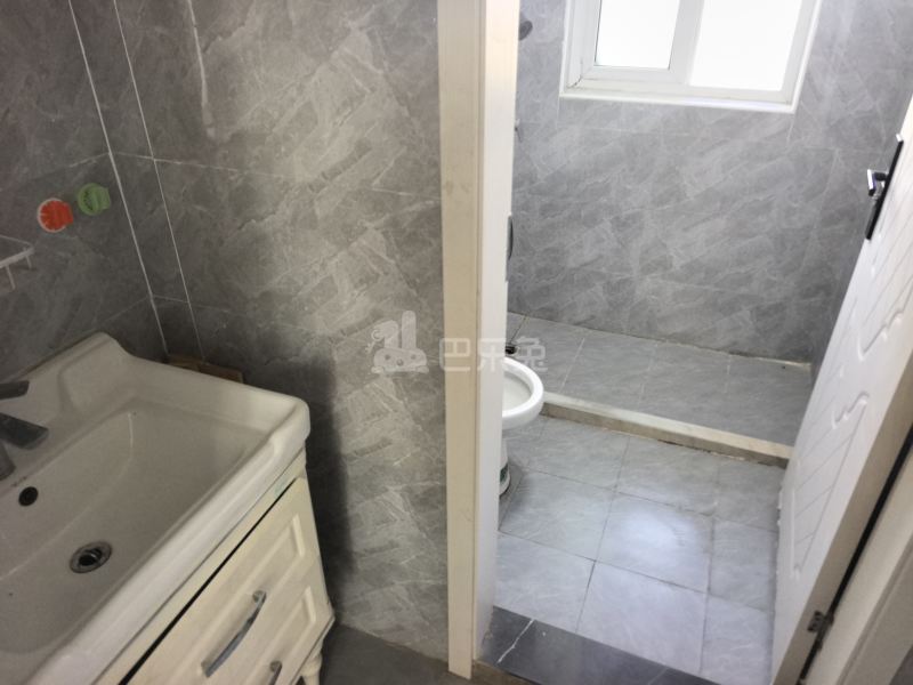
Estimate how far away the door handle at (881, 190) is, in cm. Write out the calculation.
Edges: (900, 134), (864, 237)
Physical span ≈ 25.3 cm
Apparent span = sqrt((900 - 864)^2 + (237 - 134)^2) = 109 px
Focal length ≈ 630 px
Depth = focal length * physical span / apparent span = 630 * 25.3 / 109 = 146.2 cm
